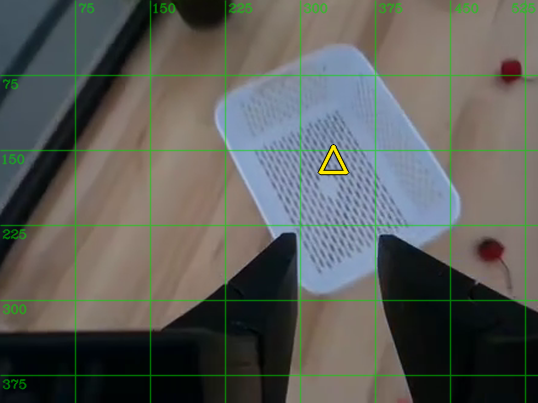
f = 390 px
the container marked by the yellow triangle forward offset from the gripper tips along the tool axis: 30 centimetres
